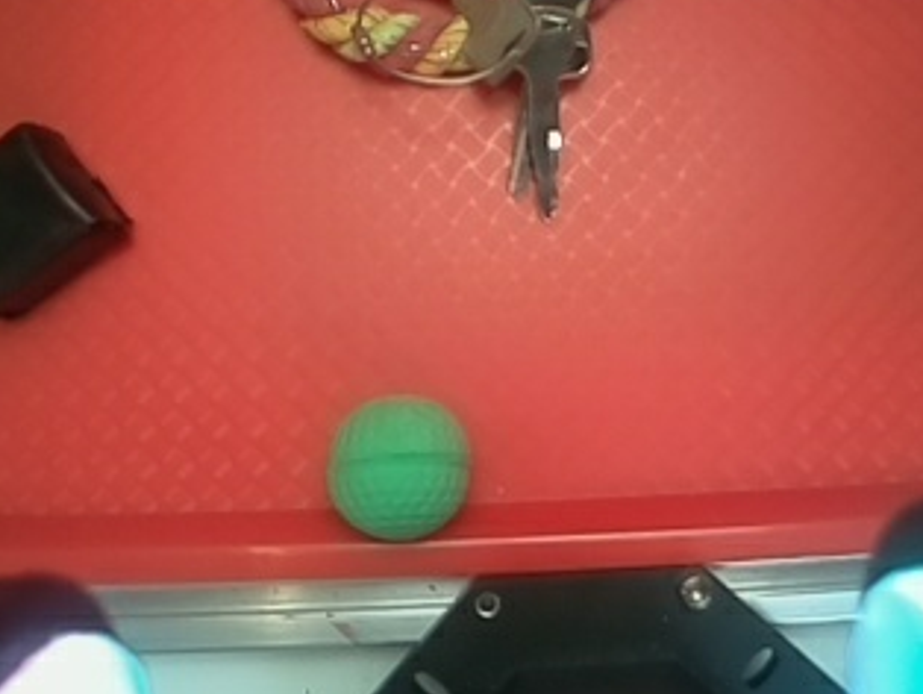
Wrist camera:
Q1. To put the black box seen at (19, 213) where the green ball is, should it go right or left in the photo?
A1. right

Q2. On the screen, to get to the green ball, which vertical direction does the black box seen at (19, 213) need to take?
A2. down

Q3. For grasp planning: is the width of the green ball less than 50 millimeters?
A3. yep

